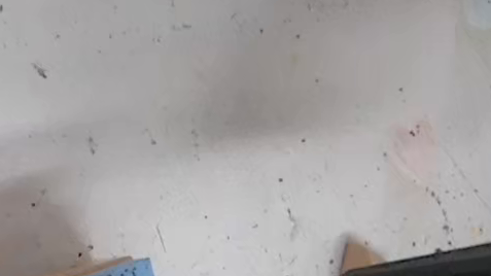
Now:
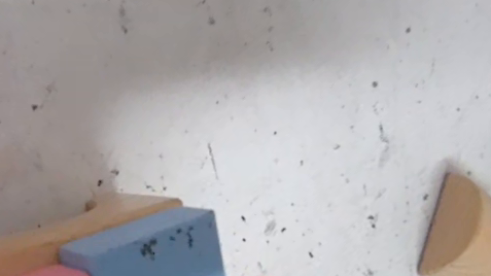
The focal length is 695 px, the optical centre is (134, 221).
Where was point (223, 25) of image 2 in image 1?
[162, 144]
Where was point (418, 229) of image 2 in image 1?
out of view
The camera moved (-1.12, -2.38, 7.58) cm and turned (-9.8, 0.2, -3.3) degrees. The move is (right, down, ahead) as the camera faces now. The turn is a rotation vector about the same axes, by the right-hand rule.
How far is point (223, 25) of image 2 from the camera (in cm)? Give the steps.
Match in image 1: (162, 144)
Lens distortion: small, but non-square pixels can throw off triangulation
Depth ≈ 18.9 cm
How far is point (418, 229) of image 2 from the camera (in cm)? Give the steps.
Match in image 1: out of view, so can't triangulate
Depth ≈ 23.7 cm
